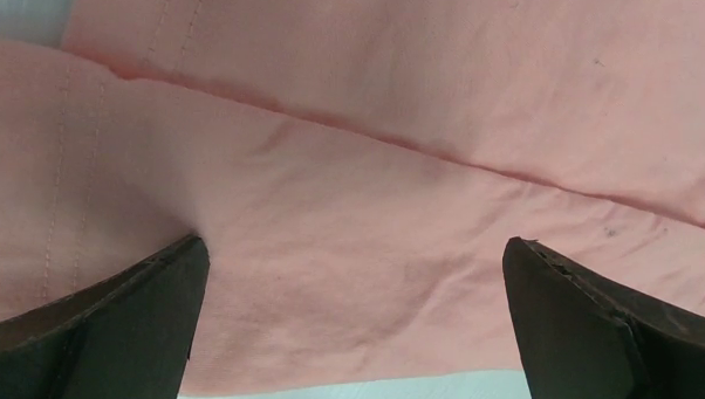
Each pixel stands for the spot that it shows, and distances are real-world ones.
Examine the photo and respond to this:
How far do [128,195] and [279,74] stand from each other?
5.1 centimetres

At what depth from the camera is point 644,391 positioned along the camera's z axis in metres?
0.075

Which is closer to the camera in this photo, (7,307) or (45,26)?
(45,26)

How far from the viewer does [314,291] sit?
18.1cm

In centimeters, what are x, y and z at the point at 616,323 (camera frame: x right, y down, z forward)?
(4.3, 2.0, 8.2)

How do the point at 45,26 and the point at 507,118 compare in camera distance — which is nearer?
the point at 45,26

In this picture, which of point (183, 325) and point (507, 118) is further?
point (507, 118)

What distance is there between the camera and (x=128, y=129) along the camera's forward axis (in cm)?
12.3

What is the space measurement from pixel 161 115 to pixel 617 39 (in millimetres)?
144

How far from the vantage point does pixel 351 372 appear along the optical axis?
0.219m

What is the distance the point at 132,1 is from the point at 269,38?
0.031 m

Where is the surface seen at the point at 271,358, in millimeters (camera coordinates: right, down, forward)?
(-30, 59, 190)

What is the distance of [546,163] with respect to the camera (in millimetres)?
186

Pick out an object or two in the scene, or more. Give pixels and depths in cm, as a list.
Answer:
- shirt (438, 76): 14.6 cm

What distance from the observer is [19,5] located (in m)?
0.101

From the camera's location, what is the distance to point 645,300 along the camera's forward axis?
91mm

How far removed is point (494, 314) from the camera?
0.757 feet

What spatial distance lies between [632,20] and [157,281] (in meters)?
0.163
